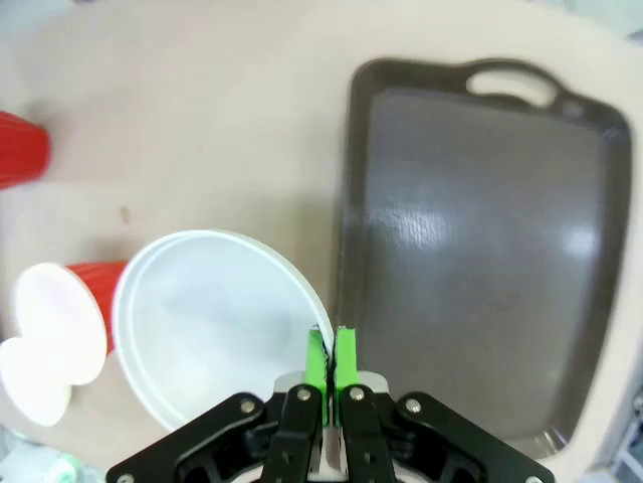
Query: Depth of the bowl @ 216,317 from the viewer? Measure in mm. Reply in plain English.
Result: Approximately 179 millimeters.
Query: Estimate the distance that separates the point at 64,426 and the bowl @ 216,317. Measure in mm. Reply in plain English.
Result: Straight line: 410 millimeters.
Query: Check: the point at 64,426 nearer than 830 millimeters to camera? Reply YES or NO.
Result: YES
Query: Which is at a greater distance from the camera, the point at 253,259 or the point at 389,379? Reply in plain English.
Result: It would be the point at 389,379.
